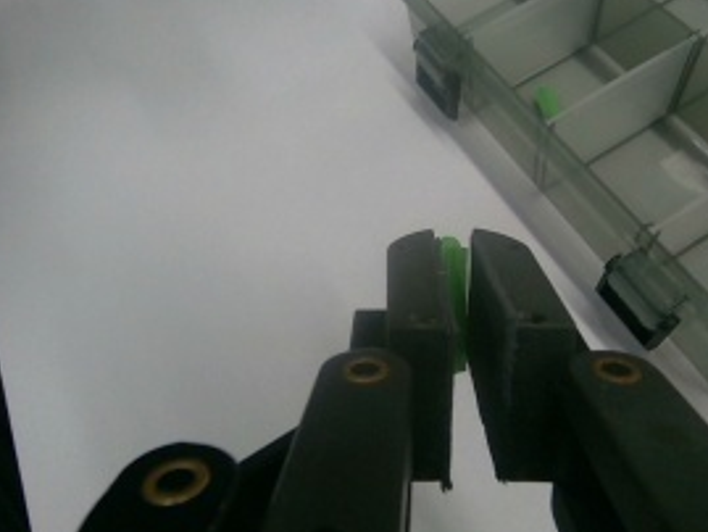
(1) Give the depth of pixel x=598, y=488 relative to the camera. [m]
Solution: ~0.061m
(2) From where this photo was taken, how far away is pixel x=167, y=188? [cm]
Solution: ~25.9cm
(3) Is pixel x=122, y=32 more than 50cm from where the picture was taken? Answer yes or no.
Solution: no
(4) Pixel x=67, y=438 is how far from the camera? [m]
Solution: ~0.219m
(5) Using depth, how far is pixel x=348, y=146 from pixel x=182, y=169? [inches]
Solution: ~3.0in
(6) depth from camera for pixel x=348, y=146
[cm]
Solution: ~24.6cm
